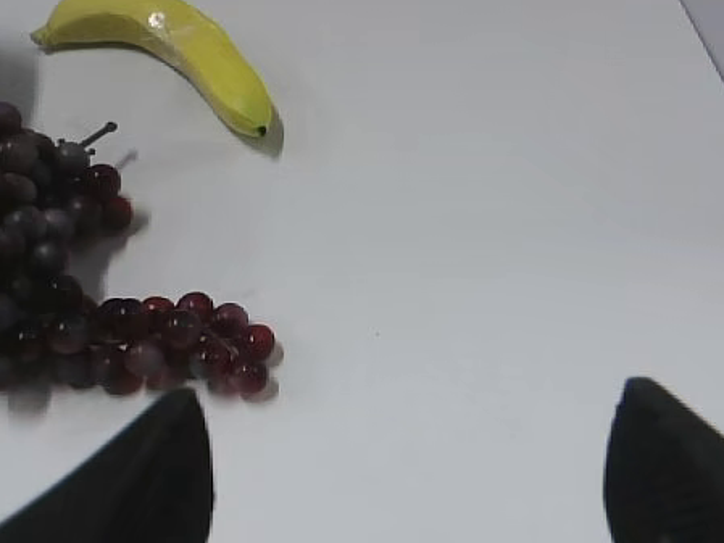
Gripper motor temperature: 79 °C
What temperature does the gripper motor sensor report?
79 °C
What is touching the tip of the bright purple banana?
The banana is yellow, not purple.
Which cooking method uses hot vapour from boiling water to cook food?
Steaming
Tell me the distance from the viewpoint to the grape at (50, 273). Report lengths in cm.
37.1 cm
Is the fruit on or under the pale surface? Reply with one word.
On
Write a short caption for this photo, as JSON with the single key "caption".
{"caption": "A banana and dark red grapes on a white surface"}
